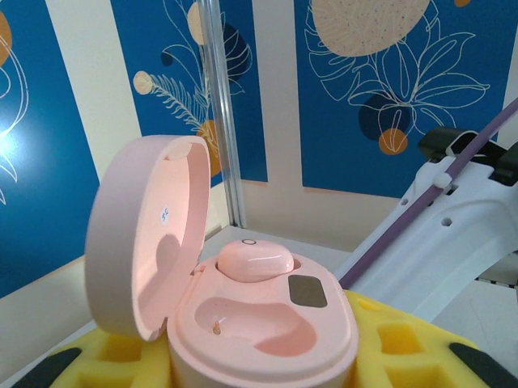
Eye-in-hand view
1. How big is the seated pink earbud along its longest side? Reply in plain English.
around 21mm
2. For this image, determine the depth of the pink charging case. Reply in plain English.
69mm or so.
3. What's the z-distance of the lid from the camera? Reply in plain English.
Around 77mm.
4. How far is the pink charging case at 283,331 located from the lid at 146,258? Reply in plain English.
approx 36mm
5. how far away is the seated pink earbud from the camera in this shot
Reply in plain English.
Its depth is about 84mm.
